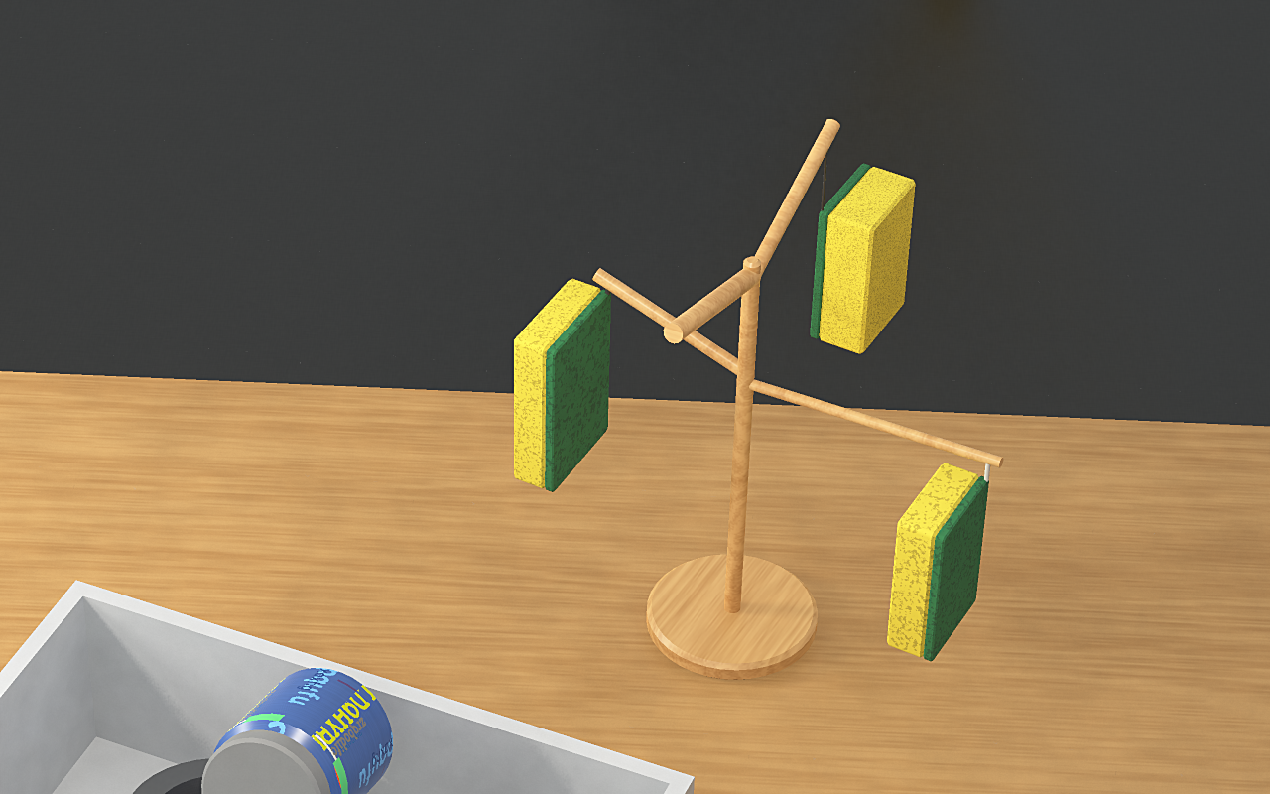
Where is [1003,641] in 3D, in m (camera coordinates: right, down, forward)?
(0.236, 0.157, 2.333)

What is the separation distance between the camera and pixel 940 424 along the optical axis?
250.1cm

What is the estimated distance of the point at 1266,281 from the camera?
13.622ft

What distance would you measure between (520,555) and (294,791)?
1.356 ft

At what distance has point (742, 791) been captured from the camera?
222.2cm

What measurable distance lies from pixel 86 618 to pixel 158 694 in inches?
2.50

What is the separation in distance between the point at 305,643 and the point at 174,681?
151 millimetres

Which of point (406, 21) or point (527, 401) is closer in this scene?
point (527, 401)

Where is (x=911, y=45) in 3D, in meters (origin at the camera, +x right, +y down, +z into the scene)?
(0.343, -0.436, 4.511)

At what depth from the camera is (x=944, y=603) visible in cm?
216.5

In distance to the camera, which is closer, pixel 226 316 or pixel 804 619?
pixel 804 619

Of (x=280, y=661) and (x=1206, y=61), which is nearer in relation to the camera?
(x=280, y=661)

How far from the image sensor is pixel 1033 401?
3.97 metres

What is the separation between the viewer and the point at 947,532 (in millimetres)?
2125

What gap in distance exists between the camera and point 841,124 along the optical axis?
437.3cm

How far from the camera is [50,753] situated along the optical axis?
218.3 cm

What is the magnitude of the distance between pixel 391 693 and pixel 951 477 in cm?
35.6
